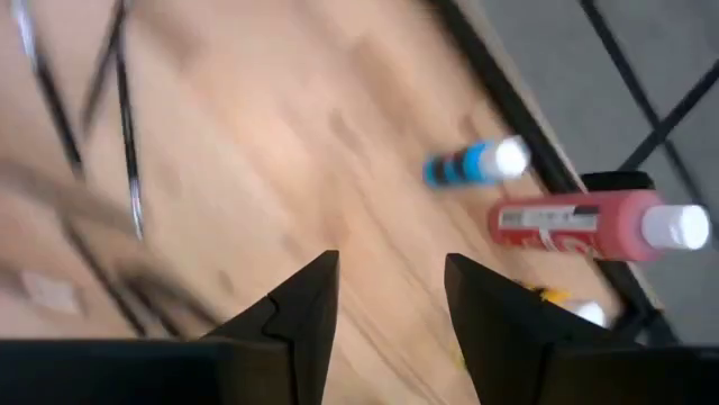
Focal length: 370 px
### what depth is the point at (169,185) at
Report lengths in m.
0.276 meters

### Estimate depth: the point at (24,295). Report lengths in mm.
246 millimeters

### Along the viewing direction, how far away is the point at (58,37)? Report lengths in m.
0.256 meters

